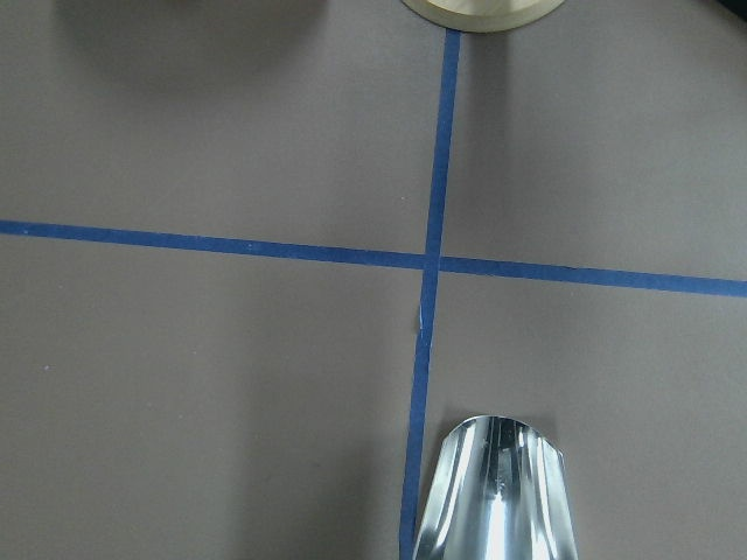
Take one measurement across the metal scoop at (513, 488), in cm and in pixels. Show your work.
Real span ≈ 8.0 cm
Edges: (431, 488), (565, 488)
Span in pixels = 565 - 431 = 134 px
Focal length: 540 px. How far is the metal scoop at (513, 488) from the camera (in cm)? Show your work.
Distance from the camera = focal length × real span / span in pixels = 540 × 8.0 / 134 = 32.2 cm
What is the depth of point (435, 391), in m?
0.348
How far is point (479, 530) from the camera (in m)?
0.320
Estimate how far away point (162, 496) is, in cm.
36.0
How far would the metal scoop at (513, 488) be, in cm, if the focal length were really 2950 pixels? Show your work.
Distance from the camera = focal length × real span / span in pixels = 2950 × 8.0 / 134 = 176.1 cm
